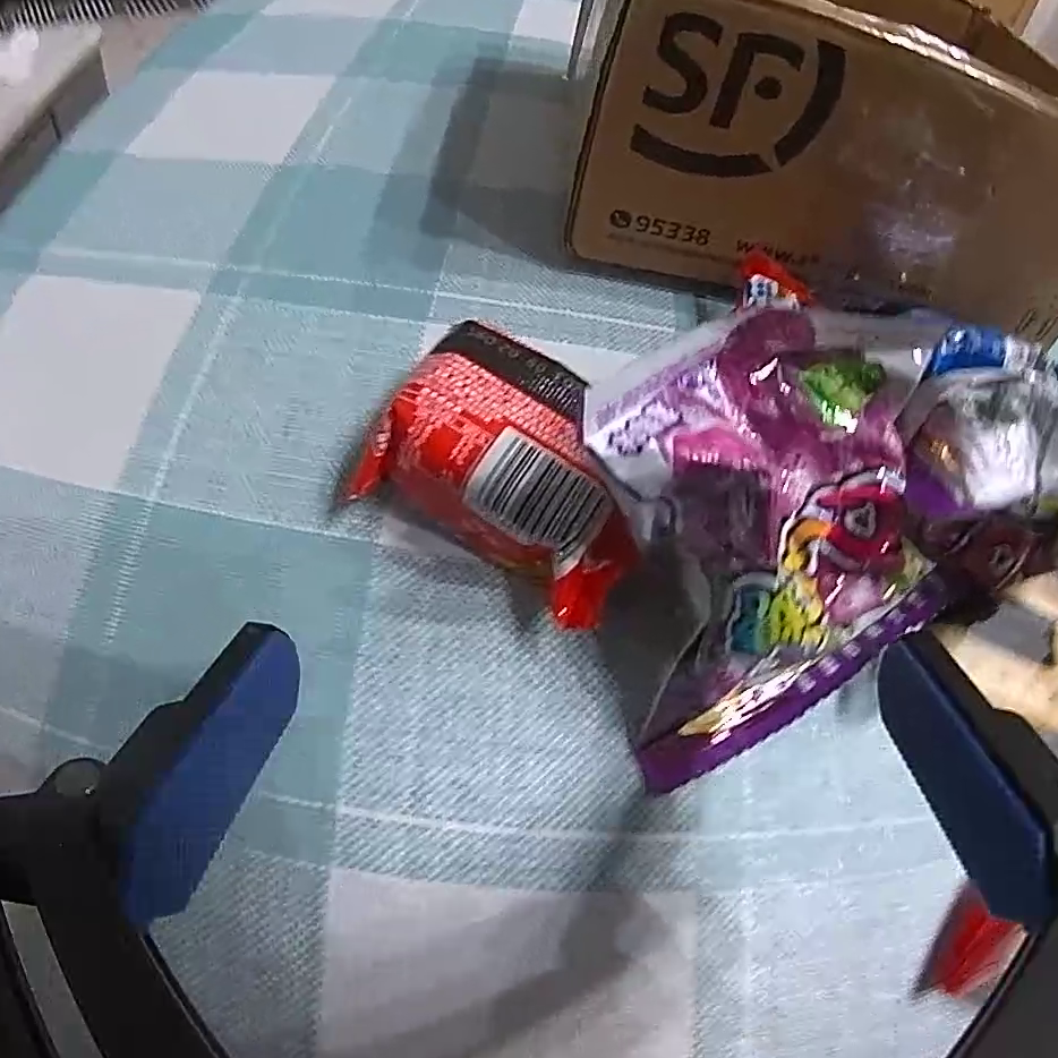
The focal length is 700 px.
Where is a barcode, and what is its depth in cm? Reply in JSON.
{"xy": [522, 488], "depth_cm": 17.6}
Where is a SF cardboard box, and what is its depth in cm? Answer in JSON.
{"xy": [786, 94], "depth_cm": 20.9}
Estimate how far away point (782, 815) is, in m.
0.166
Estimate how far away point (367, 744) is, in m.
0.152
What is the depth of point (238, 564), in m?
0.172
